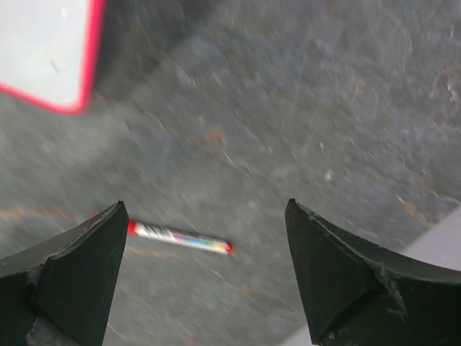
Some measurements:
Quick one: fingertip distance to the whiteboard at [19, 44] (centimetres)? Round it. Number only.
16
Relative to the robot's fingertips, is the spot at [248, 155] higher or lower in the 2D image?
higher
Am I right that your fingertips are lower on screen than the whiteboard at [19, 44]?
yes
